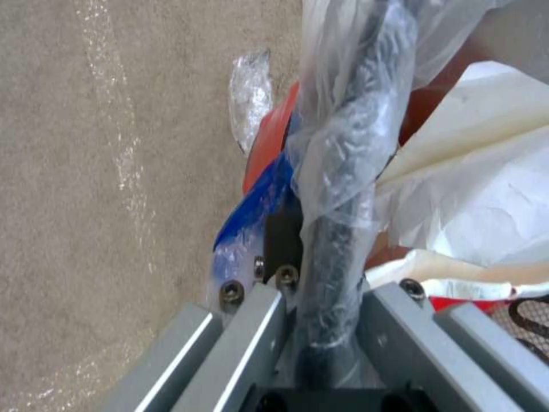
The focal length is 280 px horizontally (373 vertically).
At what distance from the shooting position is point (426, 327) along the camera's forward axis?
7.4cm

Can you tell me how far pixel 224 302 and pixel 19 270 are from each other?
40.6 centimetres

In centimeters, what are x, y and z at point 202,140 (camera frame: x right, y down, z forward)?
(-11.4, -7.9, 44.9)

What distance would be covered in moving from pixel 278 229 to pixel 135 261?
0.358m

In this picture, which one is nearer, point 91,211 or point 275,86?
point 91,211

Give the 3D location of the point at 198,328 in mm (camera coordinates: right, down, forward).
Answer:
(-22, 26, 80)

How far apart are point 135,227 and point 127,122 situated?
0.384ft

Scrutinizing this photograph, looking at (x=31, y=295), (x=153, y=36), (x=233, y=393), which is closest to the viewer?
(x=233, y=393)

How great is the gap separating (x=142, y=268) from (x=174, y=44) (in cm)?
26.3

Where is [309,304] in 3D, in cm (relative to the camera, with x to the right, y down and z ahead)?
(1.1, 2.3, 8.9)

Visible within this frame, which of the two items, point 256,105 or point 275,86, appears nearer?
point 256,105

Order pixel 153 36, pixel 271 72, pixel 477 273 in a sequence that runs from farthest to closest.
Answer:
pixel 271 72, pixel 153 36, pixel 477 273

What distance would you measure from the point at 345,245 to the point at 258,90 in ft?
1.288

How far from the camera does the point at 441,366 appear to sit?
0.212 feet

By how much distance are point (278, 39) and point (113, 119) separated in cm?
29.3

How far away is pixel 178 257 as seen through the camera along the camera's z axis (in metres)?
0.431

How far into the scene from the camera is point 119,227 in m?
0.402

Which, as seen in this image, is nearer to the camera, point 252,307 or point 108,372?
point 252,307

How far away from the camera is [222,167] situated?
0.459 meters

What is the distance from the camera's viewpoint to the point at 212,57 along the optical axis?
1.503ft

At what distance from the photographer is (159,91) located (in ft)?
1.401

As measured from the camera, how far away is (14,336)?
357mm

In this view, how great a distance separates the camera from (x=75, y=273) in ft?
1.252
